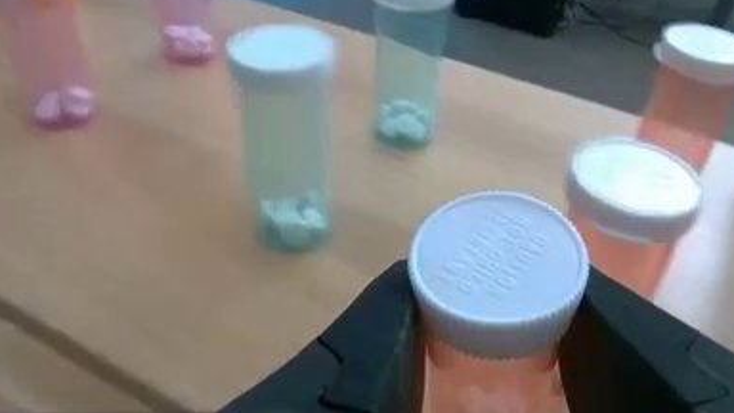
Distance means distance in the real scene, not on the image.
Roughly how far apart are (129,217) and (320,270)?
0.211 ft

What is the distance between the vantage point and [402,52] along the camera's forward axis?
8.21 inches

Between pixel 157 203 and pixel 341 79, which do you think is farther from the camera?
pixel 341 79

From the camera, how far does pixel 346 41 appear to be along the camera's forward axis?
302 mm

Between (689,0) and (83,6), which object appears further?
(689,0)

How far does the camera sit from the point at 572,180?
122 millimetres

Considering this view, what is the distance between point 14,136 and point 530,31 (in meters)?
2.670

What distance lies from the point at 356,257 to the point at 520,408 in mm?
94

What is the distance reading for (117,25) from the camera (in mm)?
308

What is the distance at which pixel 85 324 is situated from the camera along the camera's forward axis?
0.170m

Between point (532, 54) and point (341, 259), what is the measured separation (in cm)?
246.6

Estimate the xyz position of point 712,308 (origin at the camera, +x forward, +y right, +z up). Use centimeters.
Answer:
(17.3, 10.2, -3.0)

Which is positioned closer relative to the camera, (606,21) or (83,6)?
(83,6)

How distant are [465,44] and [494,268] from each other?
8.372ft

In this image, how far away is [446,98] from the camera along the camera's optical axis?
26.1 cm

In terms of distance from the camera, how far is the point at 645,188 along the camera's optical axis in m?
0.116

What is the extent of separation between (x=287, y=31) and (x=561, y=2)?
2.676 meters

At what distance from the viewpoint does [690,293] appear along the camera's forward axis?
0.178 metres

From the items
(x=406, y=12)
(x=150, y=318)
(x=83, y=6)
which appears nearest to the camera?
(x=150, y=318)

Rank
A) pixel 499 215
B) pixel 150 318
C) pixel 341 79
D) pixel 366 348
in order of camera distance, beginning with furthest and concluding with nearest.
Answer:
pixel 341 79 > pixel 150 318 > pixel 499 215 > pixel 366 348

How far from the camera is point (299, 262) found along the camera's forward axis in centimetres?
18.8

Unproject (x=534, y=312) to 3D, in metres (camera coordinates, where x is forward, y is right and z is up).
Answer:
(0.082, 0.023, -0.014)

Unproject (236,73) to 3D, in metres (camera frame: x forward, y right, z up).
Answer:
(0.156, -0.032, 0.033)
